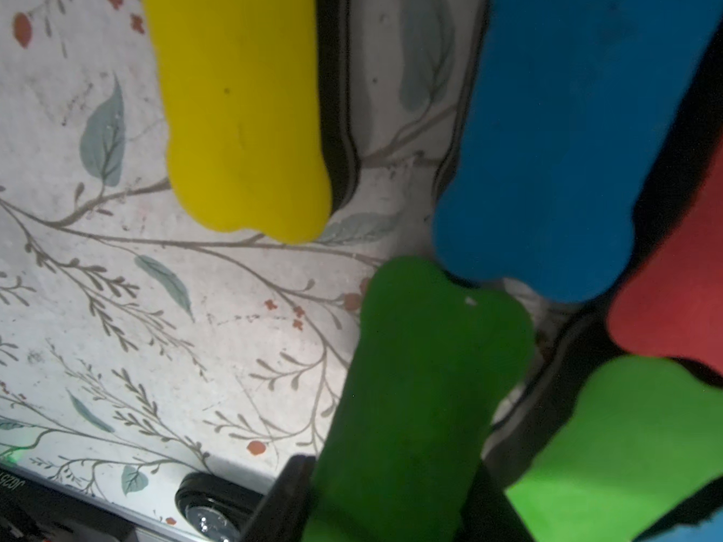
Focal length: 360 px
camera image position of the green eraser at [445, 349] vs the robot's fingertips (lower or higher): Higher
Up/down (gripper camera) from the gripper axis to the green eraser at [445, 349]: Up
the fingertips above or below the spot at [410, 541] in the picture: Above
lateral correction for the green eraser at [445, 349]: Right
